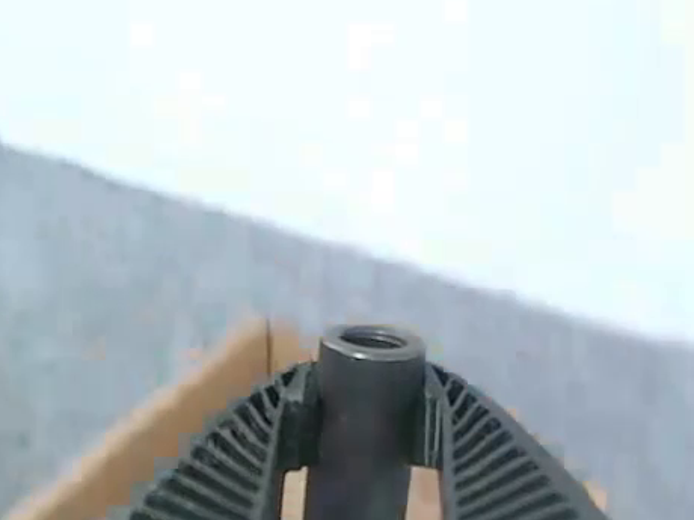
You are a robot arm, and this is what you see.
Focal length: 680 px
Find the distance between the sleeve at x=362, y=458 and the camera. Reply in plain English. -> The range from the camera to the sleeve at x=362, y=458 is 11.7 cm.
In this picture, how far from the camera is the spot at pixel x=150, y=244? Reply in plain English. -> Seen from the camera, the spot at pixel x=150, y=244 lies at a depth of 38.1 cm.
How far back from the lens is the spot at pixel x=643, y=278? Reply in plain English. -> Looking through the camera, the spot at pixel x=643, y=278 is about 37.2 cm away.
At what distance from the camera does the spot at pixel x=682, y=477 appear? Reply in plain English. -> As far as I can tell, the spot at pixel x=682, y=477 is 29.6 cm from the camera.
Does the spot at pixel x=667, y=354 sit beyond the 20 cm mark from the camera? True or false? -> True.
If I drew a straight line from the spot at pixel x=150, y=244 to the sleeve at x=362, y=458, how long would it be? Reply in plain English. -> The Euclidean distance from the spot at pixel x=150, y=244 to the sleeve at x=362, y=458 measures 28.8 cm.
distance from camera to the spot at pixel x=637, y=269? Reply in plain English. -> The estimated depth of the spot at pixel x=637, y=269 from the camera is 37.0 cm.
